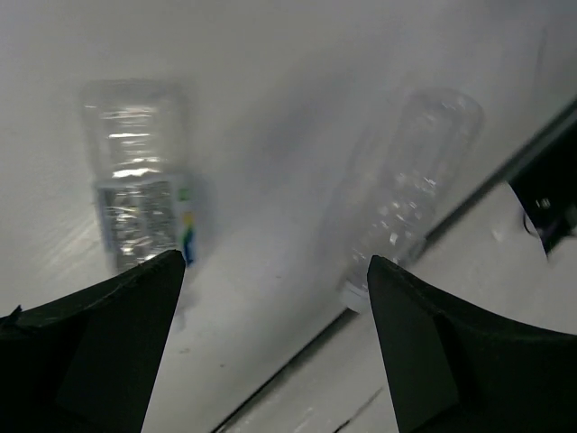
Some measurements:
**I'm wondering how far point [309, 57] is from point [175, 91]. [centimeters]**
12.1 centimetres.

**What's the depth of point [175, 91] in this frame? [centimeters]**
29.3 centimetres.

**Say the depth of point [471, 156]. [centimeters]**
36.9 centimetres.

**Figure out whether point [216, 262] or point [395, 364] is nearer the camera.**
Point [395, 364].

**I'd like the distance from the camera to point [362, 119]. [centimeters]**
33.5 centimetres.

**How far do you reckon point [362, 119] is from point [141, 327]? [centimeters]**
28.3 centimetres.

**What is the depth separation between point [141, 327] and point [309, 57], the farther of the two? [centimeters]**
20.2 centimetres.

